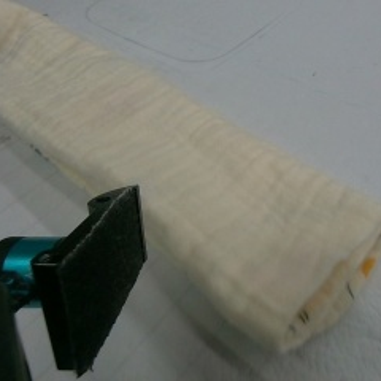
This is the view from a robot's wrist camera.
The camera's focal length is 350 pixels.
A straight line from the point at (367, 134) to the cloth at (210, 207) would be 0.097 m long.
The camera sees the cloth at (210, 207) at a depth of 0.137 m.
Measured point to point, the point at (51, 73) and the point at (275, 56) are 0.135 m apart.
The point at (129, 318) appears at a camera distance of 0.135 m.
